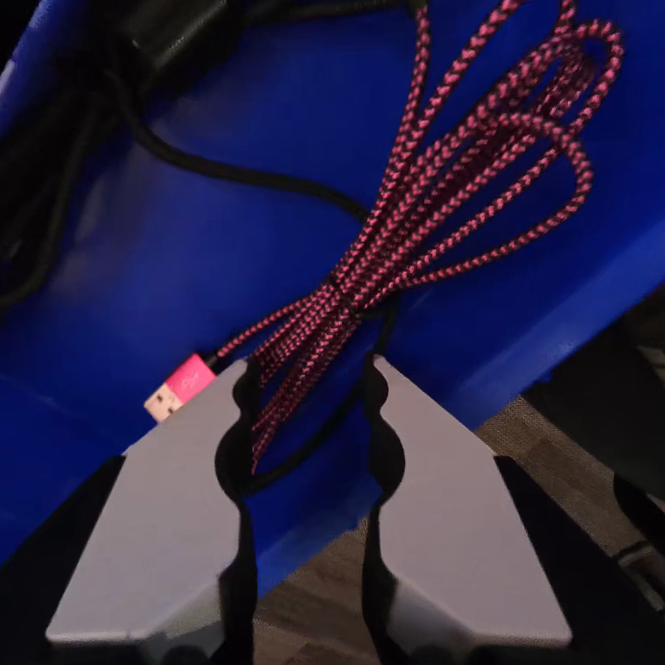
viewer distance to the spot at pixel (x=573, y=262)	5.1 inches
the spot at pixel (x=212, y=618) distance from the spot at pixel (x=538, y=13)	6.0 inches
measured distance the spot at pixel (x=573, y=262) to the spot at pixel (x=264, y=214)	3.5 inches
the spot at pixel (x=311, y=123) depth estimate	5.6 inches
greater camera distance (the spot at pixel (x=212, y=618), the spot at pixel (x=283, y=535))	the spot at pixel (x=283, y=535)
distance camera to the spot at pixel (x=538, y=13)	5.2 inches
